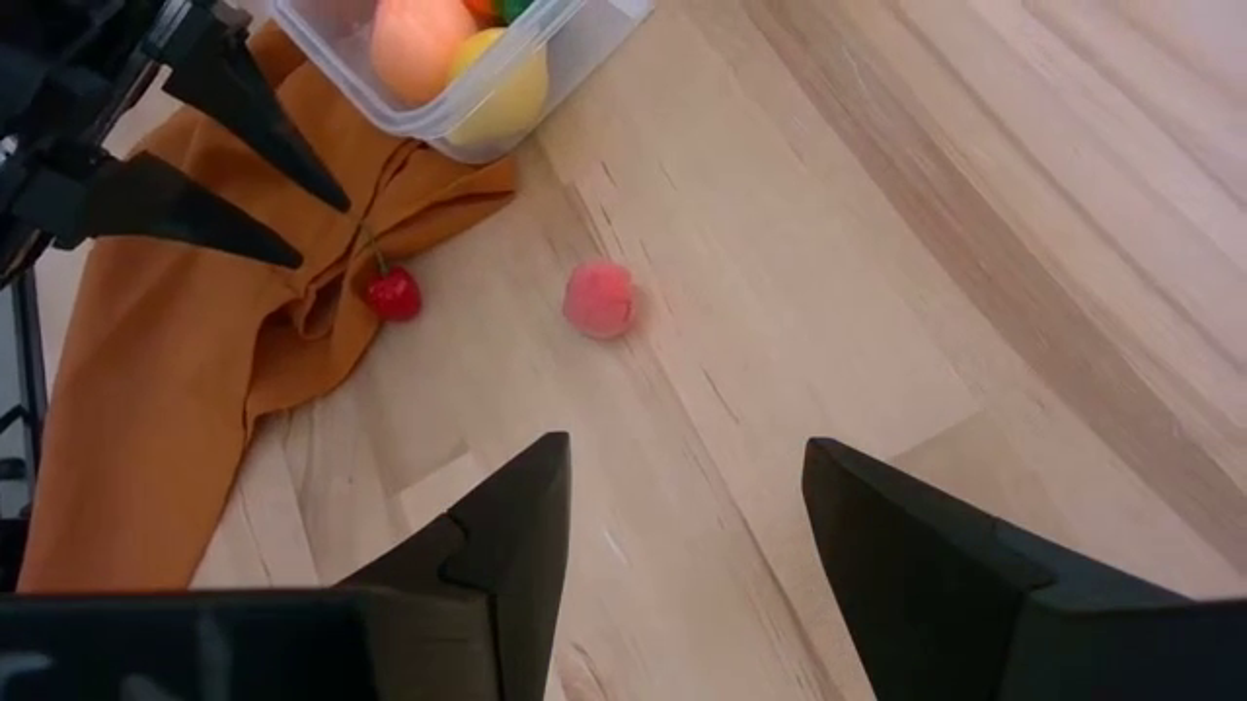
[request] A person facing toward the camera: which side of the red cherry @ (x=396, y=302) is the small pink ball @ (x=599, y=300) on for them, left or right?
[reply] left
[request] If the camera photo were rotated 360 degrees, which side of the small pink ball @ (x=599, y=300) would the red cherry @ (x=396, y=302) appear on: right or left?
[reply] left
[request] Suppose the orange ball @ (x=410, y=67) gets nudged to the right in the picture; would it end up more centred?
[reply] yes
